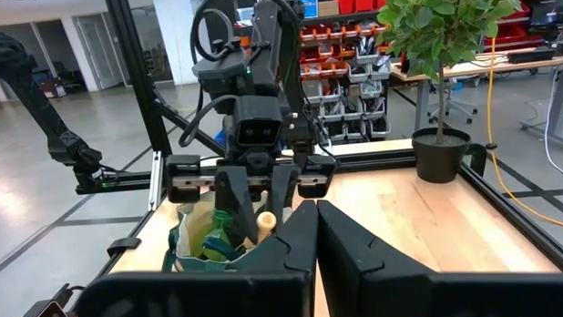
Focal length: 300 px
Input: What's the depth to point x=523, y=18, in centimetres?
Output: 397.0 cm
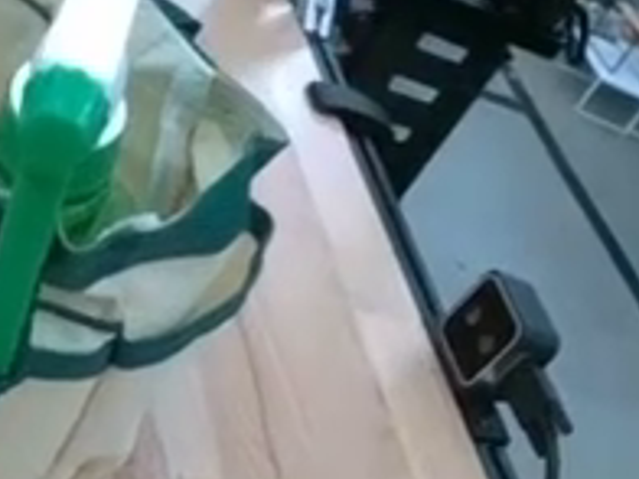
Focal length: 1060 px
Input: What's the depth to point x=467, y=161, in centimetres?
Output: 299.0 cm
